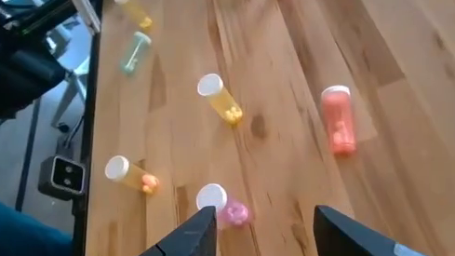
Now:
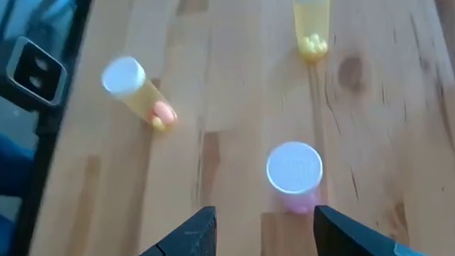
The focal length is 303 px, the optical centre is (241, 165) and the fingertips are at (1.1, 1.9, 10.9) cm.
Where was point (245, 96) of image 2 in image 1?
[197, 157]
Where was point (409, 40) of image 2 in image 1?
[290, 96]
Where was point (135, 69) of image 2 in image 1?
[122, 162]
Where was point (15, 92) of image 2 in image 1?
[57, 191]
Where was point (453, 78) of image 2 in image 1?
[318, 115]
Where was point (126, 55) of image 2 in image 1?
[117, 153]
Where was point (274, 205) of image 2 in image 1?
[224, 223]
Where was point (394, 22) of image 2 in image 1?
[279, 88]
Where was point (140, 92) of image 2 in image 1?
[129, 174]
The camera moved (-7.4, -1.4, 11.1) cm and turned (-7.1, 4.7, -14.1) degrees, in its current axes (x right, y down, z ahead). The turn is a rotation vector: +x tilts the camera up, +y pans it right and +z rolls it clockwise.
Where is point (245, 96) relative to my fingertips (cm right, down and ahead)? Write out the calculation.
Same point in image 1: (197, 157)
Lens distortion: small
Corrected for the turn = (197, 157) rotated by (7.1, -4.7, 14.1) degrees = (179, 105)
Shift in x = 179 - 245 = -66 px
Pixels from centre = 179 - 241 = -62 px
Depth = (focal length · move right - pixels from centre · move ahead) / shift = (303 · (-7.4) - (-62) · 11.1) / (-66) = (-2242.2 - (-688.2)) / (-66) = -1554 / (-66) = 23.5 cm
Right of the camera = (x - centre x) · depth / focal length = (245 - 241) · 23.5 / 303 = 0.3 cm
Down from the camera = (y - centre y) · depth / focal length = (96 - 165) · 23.5 / 303 = -5.4 cm
From the fingertips = (right, down, depth) - fingertips = (0.3, -5.4, 23.5) - (1.1, 1.9, 10.9) = (-0.8, -7.3, 12.6) cm
Between the fingers? no
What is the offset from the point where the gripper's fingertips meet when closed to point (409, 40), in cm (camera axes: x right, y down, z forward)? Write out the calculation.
Same point in image 1: (290, 96)
Lens distortion: small
Corrected for the turn = (290, 96) rotated by (7.1, -4.7, 14.1) degrees = (286, 68)
Shift in x = 286 - 409 = -123 px
Pixels from centre = 286 - 241 = 45 px
Depth = (focal length · move right - pixels from centre · move ahead) / shift = (303 · (-7.4) - 45 · 11.1) / (-123) = (-2242.2 - 499.5) / (-123) = -2741.7 / (-123) = 22.3 cm
Right of the camera ≈ 12.6 cm
Down from the camera ≈ -9.3 cm
From the fingertips = (right, down, depth) - fingertips = (12.6, -9.3, 22.3) - (1.1, 1.9, 10.9) = (11.5, -11.2, 11.4) cm
Between the fingers? no
